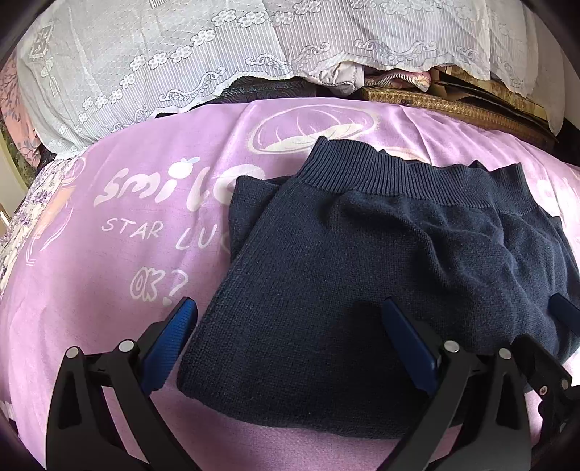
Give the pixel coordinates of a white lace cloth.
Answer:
[218,54]

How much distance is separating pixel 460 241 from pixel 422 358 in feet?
0.293

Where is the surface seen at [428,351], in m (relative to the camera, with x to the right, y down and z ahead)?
(0.052, 0.042, 0.062)

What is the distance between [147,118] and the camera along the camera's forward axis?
436mm

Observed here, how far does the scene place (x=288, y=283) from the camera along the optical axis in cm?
12.3

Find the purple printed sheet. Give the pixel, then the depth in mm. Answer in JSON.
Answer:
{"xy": [109, 275], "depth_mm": 147}

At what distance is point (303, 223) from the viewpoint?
155 millimetres

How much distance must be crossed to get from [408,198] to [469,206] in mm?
61

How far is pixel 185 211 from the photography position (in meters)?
0.193

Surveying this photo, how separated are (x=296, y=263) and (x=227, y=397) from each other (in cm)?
8.4

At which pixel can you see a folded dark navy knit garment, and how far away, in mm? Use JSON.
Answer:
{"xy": [363, 275], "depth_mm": 123}

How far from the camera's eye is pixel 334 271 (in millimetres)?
128

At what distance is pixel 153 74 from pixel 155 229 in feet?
1.476

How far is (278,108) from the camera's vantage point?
30.3 centimetres

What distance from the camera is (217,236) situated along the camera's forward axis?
16.8 cm

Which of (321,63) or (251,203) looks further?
(321,63)

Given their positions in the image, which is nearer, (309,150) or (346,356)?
(346,356)

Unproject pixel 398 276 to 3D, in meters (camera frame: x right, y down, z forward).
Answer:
(0.065, 0.023, 0.118)

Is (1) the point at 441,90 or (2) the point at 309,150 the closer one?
(2) the point at 309,150

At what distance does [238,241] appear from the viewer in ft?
0.482
